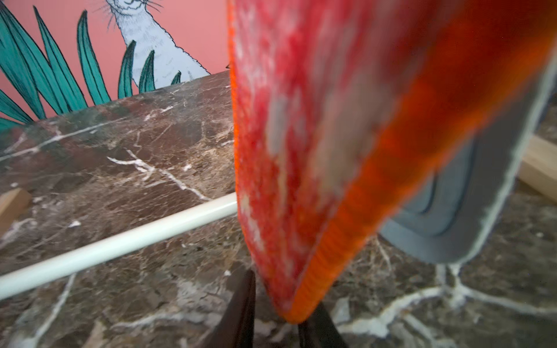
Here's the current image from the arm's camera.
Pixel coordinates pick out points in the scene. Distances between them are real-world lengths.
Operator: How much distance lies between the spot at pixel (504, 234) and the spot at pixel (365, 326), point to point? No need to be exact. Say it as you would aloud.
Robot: Ten centimetres
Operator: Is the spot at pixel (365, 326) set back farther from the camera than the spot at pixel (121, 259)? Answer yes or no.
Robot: No
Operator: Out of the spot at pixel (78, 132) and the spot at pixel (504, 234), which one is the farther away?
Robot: The spot at pixel (78, 132)
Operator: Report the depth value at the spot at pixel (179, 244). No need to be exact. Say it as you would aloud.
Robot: Fourteen centimetres
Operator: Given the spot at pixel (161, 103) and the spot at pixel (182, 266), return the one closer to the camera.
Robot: The spot at pixel (182, 266)
